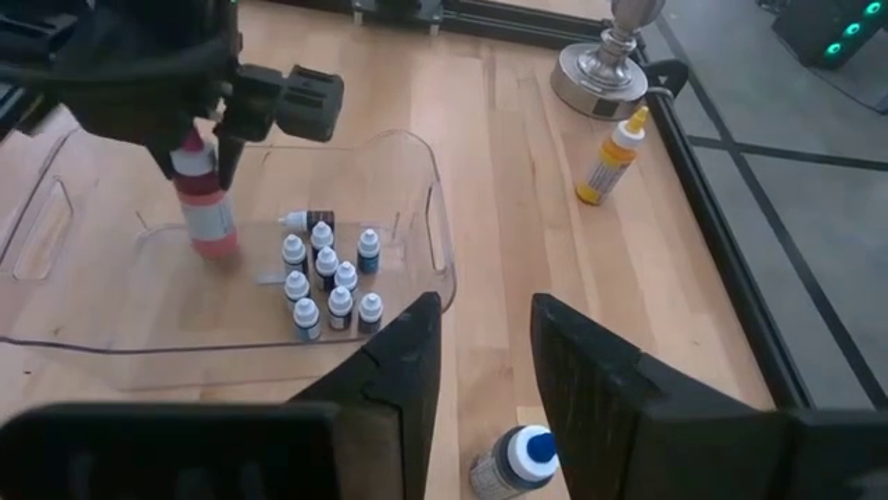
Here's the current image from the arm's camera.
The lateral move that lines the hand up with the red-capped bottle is 18.5 centimetres to the left.
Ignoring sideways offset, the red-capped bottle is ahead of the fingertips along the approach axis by 22.0 centimetres.
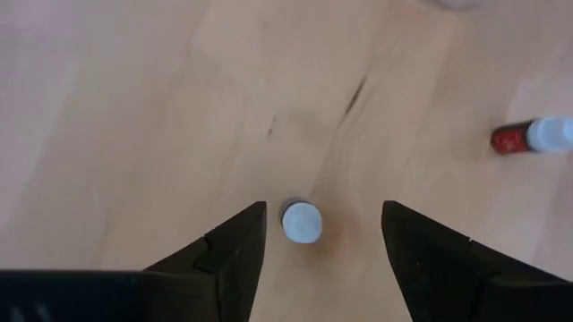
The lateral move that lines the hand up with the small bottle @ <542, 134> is 12.6 centimetres to the right.
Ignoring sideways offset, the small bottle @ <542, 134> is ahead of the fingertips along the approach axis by 5.5 centimetres.
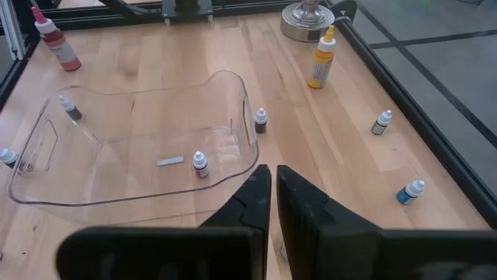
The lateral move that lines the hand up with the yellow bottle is 11.9 centimetres to the right.
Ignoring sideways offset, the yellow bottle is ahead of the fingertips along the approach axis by 35.7 centimetres.
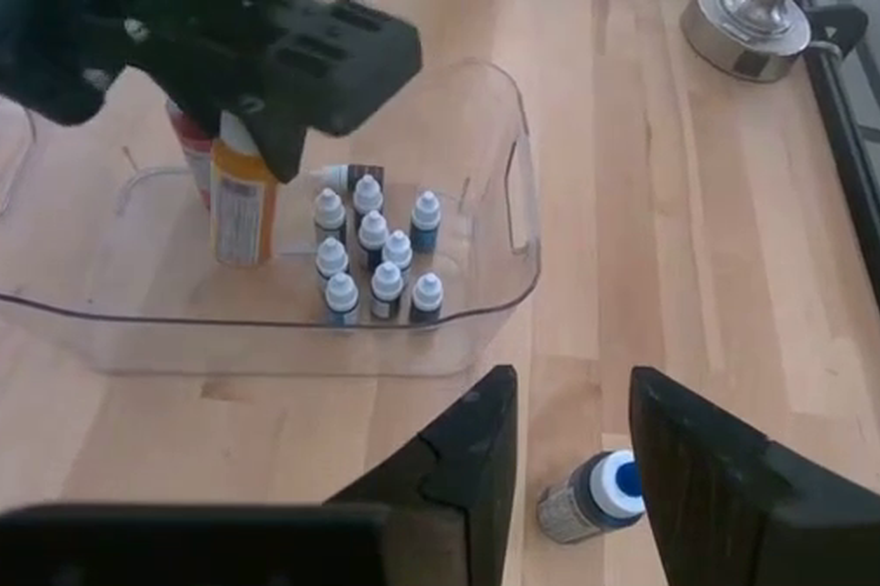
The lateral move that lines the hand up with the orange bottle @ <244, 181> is 14.5 centimetres to the left.
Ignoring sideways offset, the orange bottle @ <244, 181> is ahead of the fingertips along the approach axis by 18.4 centimetres.
